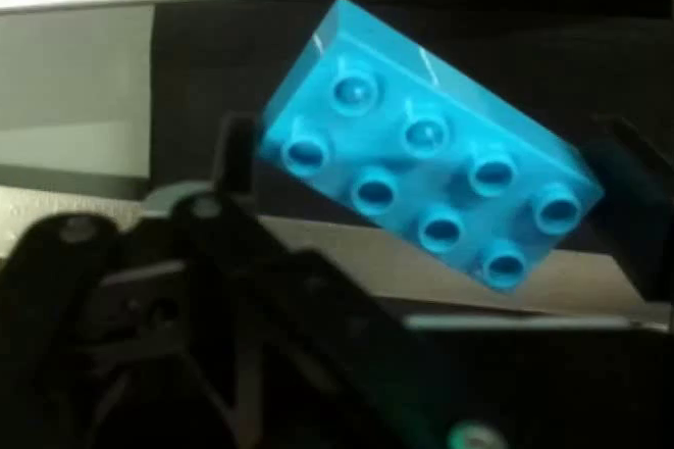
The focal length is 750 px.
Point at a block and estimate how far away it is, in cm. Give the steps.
Pixel: (398, 139)
Edges: (385, 228), (476, 84)
Size in pixels = sqrt((476 - 385)^2 + (228 - 84)^2) = 170 px
Physical size ≈ 3.5 cm
Depth = focal length * physical size / size in pixels = 750 * 3.5 / 170 = 15.4 cm
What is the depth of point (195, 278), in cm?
11.5
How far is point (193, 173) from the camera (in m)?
0.280
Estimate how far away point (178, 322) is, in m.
0.118
